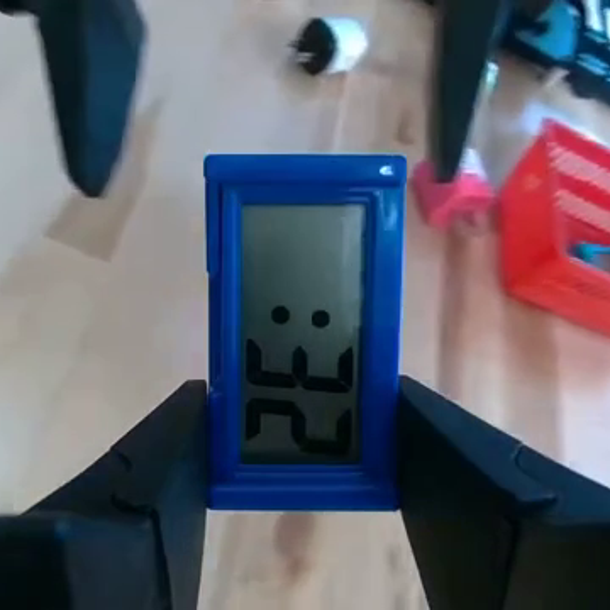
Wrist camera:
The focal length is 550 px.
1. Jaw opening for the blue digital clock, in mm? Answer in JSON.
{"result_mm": 33}
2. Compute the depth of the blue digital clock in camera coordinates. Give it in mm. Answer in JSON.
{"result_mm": 96}
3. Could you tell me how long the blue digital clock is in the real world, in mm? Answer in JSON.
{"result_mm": 61}
